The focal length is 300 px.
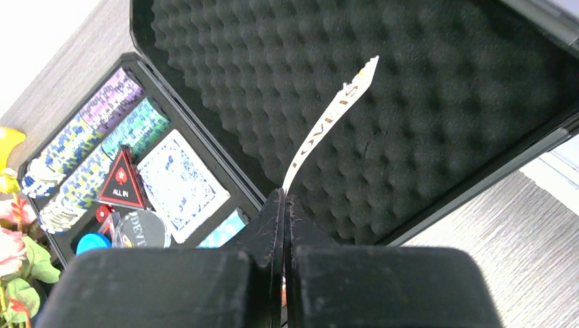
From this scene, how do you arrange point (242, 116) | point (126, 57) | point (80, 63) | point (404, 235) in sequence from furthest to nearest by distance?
point (80, 63), point (126, 57), point (242, 116), point (404, 235)

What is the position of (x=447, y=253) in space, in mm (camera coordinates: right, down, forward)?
(19, 10, 35)

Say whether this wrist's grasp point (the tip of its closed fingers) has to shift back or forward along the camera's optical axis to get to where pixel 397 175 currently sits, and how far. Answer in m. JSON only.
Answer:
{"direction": "forward", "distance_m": 0.039}

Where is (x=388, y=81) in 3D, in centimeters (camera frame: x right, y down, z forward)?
(5.7, -4.9, 17.2)

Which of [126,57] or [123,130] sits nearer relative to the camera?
[123,130]

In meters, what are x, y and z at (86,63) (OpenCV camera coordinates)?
(-0.289, -0.142, 0.412)

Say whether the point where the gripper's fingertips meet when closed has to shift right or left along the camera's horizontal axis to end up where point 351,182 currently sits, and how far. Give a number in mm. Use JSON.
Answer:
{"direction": "right", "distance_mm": 47}

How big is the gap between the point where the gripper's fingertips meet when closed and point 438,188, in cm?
9.0

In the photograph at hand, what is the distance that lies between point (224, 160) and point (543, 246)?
0.29m

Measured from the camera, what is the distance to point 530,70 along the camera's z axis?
12.4cm

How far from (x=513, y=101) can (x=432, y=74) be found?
39 millimetres

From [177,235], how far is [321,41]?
8.29 inches

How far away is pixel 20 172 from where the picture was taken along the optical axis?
340 mm

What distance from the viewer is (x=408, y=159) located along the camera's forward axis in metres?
0.18

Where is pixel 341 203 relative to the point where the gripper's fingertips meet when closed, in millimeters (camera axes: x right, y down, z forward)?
(42, 13, 78)

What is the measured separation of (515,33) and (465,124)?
0.147ft

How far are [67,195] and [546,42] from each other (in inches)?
15.28

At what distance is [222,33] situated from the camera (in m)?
0.25

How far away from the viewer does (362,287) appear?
1.26 inches

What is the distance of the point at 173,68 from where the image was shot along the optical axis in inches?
12.19

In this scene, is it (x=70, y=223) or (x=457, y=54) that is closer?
(x=457, y=54)

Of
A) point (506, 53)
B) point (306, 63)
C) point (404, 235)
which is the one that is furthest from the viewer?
point (306, 63)

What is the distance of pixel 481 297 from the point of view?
3.2 centimetres

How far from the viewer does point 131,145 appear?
0.966ft

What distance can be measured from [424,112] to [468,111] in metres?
0.02

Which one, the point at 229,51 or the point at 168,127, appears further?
the point at 168,127

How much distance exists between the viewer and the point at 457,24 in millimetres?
137
